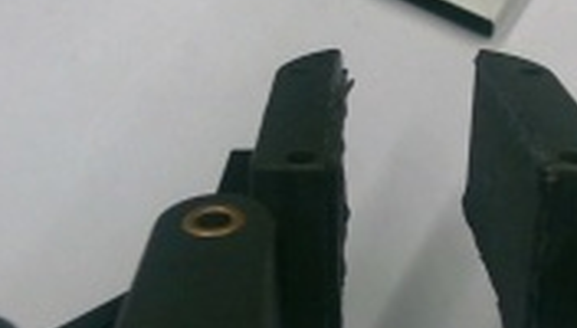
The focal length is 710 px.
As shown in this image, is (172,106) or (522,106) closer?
(522,106)

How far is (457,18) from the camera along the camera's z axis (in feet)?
0.505

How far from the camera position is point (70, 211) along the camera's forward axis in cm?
14.6

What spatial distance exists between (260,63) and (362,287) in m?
0.055

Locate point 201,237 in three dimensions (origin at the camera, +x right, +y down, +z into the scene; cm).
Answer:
(-0.9, 0.8, 7.7)

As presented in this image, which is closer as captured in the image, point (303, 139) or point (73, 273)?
point (303, 139)

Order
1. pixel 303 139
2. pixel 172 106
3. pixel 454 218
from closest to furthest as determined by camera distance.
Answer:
pixel 303 139, pixel 454 218, pixel 172 106

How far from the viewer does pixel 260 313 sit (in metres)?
0.065

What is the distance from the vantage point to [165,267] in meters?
0.073

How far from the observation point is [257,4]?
16.4cm

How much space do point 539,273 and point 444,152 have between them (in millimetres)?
61

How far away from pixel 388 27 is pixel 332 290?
8.3 centimetres

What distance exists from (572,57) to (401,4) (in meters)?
0.039

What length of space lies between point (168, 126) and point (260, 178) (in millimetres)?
73

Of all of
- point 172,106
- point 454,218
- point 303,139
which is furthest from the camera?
point 172,106

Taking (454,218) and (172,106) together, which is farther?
(172,106)

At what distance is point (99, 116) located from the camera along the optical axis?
155 millimetres

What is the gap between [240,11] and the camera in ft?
0.536

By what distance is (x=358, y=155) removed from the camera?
0.142 metres

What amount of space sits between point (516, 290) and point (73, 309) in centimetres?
8.4

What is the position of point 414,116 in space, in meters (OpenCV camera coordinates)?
(0.026, -0.010, 0.144)

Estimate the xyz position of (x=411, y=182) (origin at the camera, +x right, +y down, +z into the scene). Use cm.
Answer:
(2.4, 0.3, 13.8)

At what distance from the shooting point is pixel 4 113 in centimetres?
15.9
